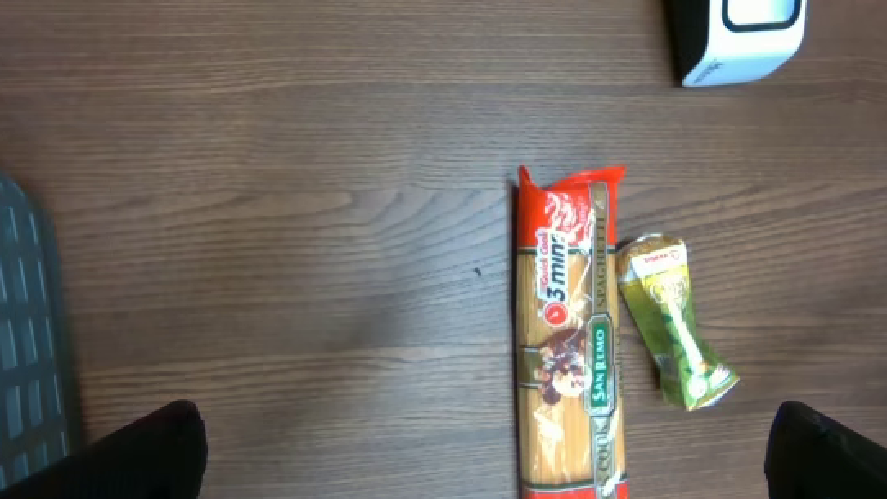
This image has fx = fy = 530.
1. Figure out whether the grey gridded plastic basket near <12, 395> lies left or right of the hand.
left
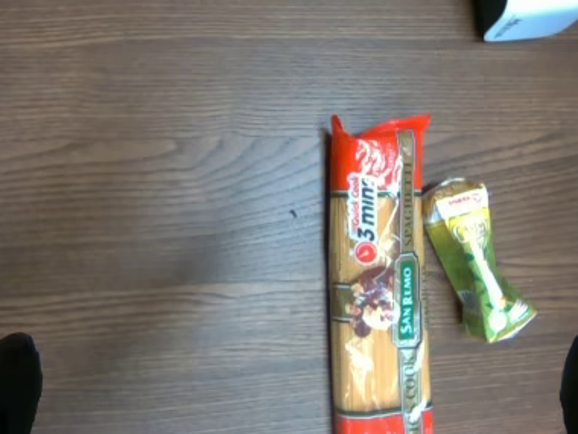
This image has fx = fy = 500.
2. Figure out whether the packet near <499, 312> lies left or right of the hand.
right
